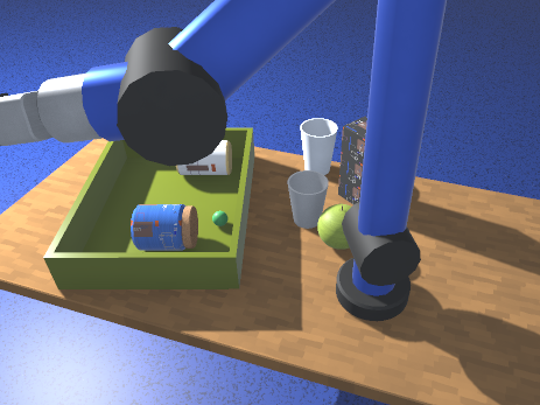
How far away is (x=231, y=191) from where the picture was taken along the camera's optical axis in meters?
1.017

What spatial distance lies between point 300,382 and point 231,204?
2.282 ft

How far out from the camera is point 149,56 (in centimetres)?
41.6

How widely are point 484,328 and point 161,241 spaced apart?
0.546 m

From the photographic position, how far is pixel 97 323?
1611 mm

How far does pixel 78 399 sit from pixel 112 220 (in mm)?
729

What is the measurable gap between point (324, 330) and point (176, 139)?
0.434 metres

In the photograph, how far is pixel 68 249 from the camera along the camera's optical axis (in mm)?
840

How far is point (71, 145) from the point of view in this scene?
8.108 ft

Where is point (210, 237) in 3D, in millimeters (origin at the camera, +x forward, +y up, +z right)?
(911, -65, -110)

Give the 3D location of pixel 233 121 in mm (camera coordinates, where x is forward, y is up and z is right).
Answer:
(2613, 428, -191)

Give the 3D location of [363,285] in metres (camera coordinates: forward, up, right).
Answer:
(0.743, -0.129, 0.145)

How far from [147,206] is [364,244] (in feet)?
1.298

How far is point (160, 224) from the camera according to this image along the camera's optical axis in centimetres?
83.6

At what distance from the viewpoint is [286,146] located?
7.911 feet

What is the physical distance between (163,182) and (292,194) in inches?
12.43

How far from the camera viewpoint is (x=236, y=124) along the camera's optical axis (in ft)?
8.509

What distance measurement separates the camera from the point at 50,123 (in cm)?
46.3
